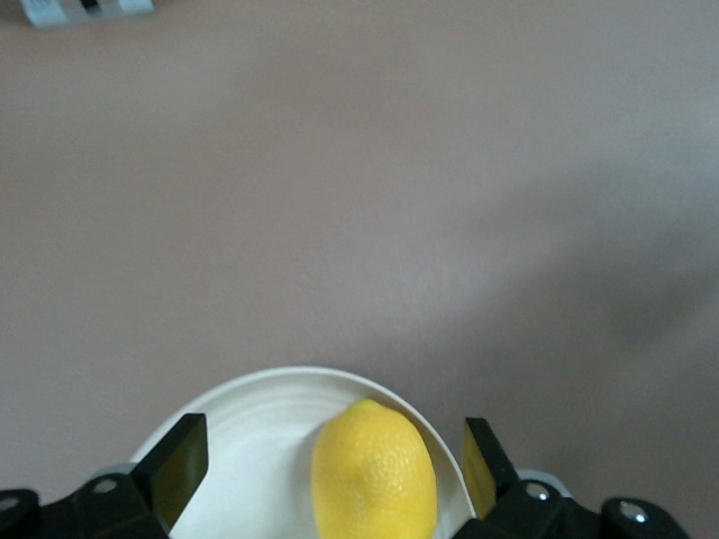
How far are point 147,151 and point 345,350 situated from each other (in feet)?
0.62

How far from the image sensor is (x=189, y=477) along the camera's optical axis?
0.440 ft

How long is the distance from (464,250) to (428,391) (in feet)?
0.35

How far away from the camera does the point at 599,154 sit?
394mm

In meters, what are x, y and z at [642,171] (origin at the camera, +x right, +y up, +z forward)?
(0.259, 0.096, 0.401)

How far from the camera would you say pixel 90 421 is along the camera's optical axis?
0.776 feet

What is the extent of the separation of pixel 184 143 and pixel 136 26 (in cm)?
10.4

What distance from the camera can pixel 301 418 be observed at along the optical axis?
25.2 centimetres

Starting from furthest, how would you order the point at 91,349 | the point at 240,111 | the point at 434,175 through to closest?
1. the point at 434,175
2. the point at 240,111
3. the point at 91,349

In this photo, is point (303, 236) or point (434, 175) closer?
point (303, 236)

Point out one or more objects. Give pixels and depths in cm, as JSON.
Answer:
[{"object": "lemon", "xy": [372, 472], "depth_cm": 20.5}]

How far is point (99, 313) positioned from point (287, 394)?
4.75 inches

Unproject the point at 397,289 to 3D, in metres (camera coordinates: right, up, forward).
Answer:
(0.024, -0.010, 0.305)

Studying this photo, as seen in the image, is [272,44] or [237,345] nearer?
[237,345]

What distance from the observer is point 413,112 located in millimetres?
357

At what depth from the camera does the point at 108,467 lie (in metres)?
0.23

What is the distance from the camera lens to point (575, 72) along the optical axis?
0.42 m

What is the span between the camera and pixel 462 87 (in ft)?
1.24
